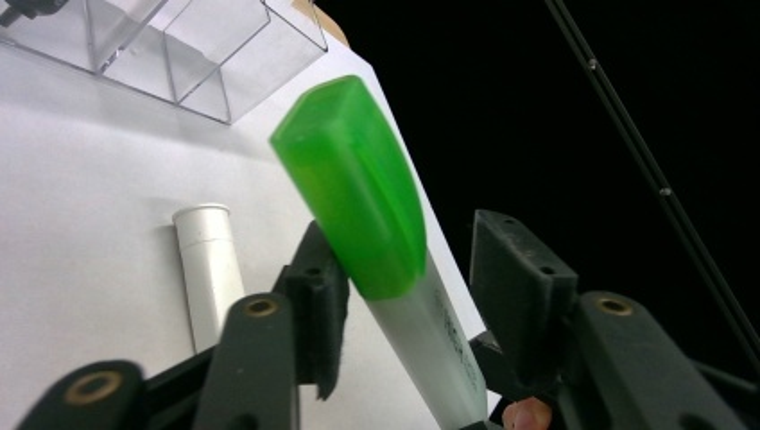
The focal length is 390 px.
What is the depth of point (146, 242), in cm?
17.6
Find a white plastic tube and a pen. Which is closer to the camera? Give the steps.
White plastic tube: pixel (201, 221), depth ~ 18.0 cm
Pen: pixel (336, 147), depth ~ 6.7 cm
Compare the depths: 6.7 < 18.0
Closer: pen
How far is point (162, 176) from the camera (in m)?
0.199
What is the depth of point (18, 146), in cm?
15.0
